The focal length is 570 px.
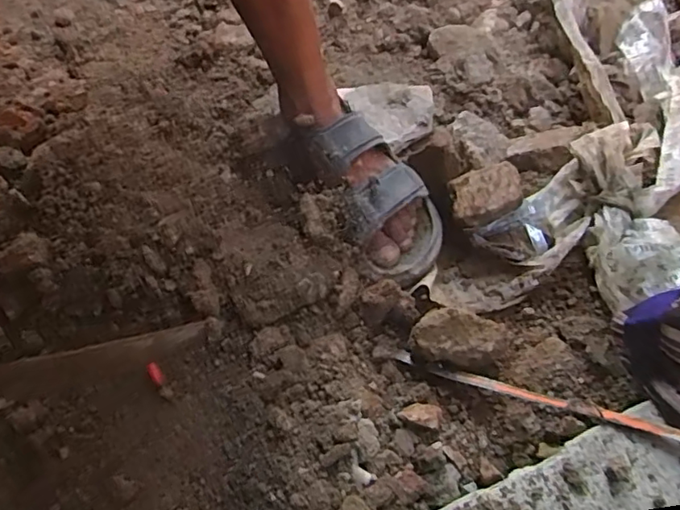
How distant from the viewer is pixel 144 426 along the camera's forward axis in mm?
457

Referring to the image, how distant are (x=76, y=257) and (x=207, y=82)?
0.320 m

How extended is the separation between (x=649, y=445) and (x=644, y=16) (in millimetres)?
608

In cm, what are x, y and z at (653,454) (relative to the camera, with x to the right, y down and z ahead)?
(20.9, 13.3, 38.2)

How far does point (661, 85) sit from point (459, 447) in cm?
53.3

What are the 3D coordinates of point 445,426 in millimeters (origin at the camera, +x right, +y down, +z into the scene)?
(84, 136, 456)

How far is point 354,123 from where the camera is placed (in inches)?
22.35

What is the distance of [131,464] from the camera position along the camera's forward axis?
0.436 meters

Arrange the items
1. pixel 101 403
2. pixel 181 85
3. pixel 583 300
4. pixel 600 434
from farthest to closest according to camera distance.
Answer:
pixel 181 85
pixel 583 300
pixel 101 403
pixel 600 434

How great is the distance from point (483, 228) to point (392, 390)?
7.17 inches

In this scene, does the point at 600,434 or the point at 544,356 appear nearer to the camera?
the point at 600,434

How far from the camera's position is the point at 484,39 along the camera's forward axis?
73.2cm

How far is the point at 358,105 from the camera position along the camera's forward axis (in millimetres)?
684

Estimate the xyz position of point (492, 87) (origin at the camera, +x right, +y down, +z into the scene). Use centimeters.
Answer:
(18.8, -20.7, 70.6)

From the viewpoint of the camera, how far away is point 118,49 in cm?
77.8

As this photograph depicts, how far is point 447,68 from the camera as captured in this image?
736 millimetres

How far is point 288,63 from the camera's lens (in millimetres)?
526

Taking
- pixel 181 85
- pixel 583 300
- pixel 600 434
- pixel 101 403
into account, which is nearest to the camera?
pixel 600 434

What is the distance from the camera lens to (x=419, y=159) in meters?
0.584

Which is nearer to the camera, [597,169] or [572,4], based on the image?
[597,169]

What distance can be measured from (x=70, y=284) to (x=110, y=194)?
9.3 centimetres

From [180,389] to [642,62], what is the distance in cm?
68.0

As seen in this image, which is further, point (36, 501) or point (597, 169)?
point (597, 169)
